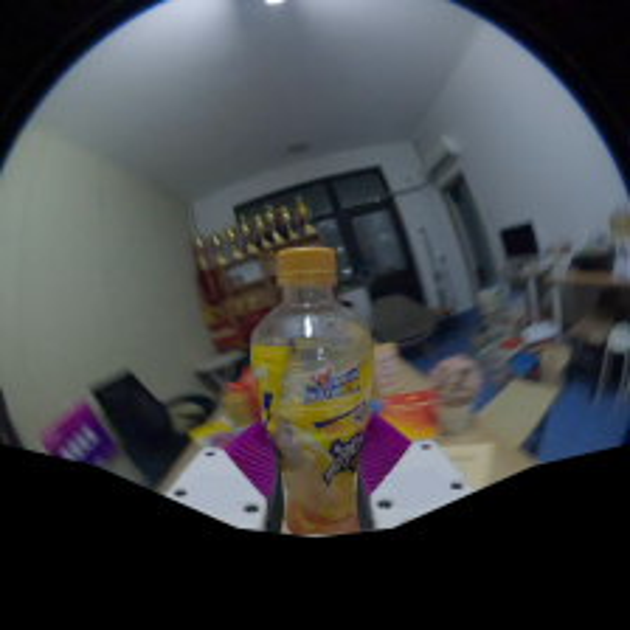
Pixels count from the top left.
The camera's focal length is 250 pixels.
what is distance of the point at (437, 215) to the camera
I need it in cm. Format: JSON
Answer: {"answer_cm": 326.4}
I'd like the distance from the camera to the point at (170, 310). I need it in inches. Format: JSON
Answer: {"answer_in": 89.3}
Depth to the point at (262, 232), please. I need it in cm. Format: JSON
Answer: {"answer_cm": 323.0}
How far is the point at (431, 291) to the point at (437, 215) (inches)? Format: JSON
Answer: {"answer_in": 47.7}
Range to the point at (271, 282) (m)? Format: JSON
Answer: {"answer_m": 3.211}
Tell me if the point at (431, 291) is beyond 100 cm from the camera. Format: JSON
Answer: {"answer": true}
